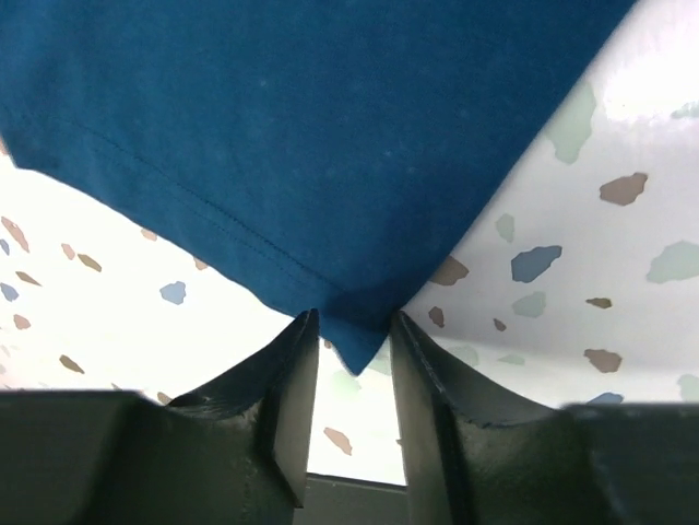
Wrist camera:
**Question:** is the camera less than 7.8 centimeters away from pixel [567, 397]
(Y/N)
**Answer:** N

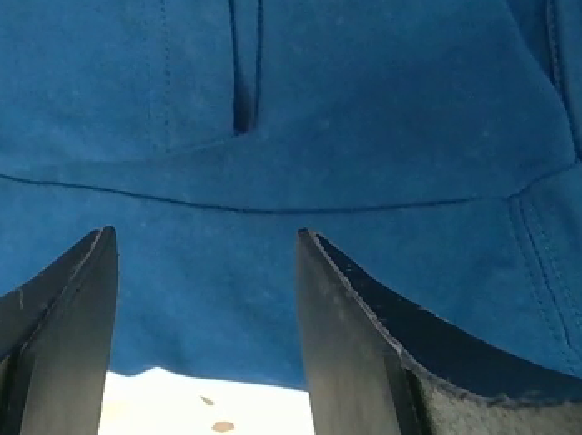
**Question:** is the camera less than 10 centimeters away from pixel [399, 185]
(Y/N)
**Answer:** N

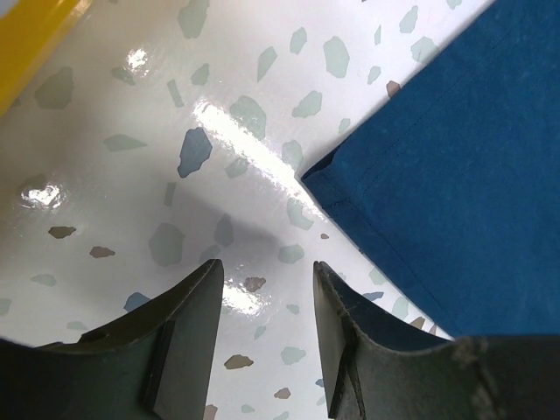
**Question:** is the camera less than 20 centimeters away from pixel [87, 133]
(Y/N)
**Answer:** Y

